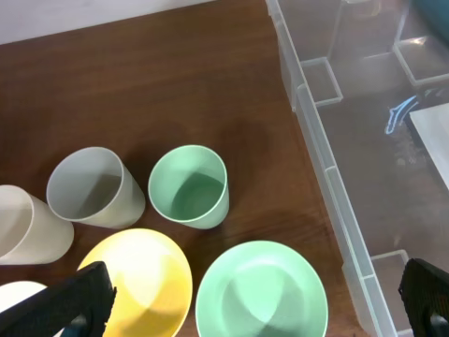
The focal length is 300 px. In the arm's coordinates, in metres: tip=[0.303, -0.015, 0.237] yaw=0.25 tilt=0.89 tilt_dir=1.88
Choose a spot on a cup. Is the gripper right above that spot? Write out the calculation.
Cup: pixel (189, 197)
Spot straight below the gripper: (274, 300)
Gap right in the image ≈ -0.101 m
Gap up in the image ≈ 0.114 m
Image right, in the arm's axes = (cos(yaw), sin(yaw)) = (cos(0.25), sin(0.25)) = (0.969, 0.247)
Image up, in the arm's axes = (-sin(yaw), cos(yaw)) = (-0.247, 0.969)
Move = gap right × image right + gap up × image up = -0.101 × (0.969, 0.247) + 0.114 × (-0.247, 0.969) = (-0.126, 0.086) m
New position = tip + move = (0.303, -0.015) + (-0.126, 0.086) = (0.177, 0.071) m
Distance to move = √((-0.126)² + 0.086²) = 0.153 m
Lined up (within 0.02 m)? 0.153 ≥ 0.02, so no
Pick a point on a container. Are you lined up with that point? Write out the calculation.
Container: pixel (374, 75)
Spot straight below the gripper: (274, 300)
Gap right in the image ≈ 0.146 m
Gap up in the image ≈ 0.292 m
Image right, in the arm's axes = (cos(yaw), sin(yaw)) = (cos(0.25), sin(0.25)) = (0.969, 0.247)
Image up, in the arm's axes = (-sin(yaw), cos(yaw)) = (-0.247, 0.969)
Move = gap right × image right + gap up × image up = 0.146 × (0.969, 0.247) + 0.292 × (-0.247, 0.969) = (0.069, 0.319) m
New position = tip + move = (0.303, -0.015) + (0.069, 0.319) = (0.372, 0.304) m
Distance to move = √(0.069² + 0.319²) = 0.326 m
Lined up (within 0.02 m)? 0.326 ≥ 0.02, so no
